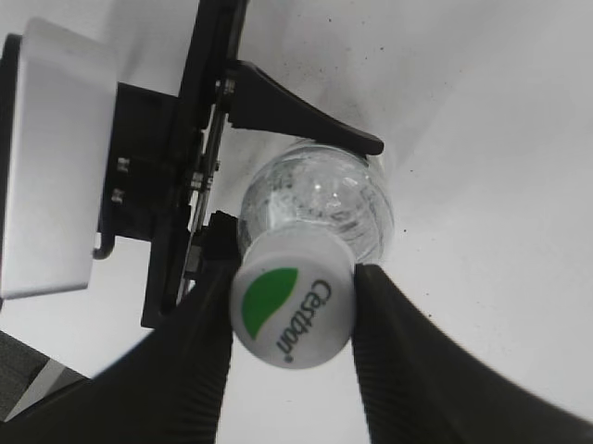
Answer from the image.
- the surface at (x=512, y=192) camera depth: 10 in
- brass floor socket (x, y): not visible
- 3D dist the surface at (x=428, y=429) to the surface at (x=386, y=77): 9 in
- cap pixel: (x=292, y=312)
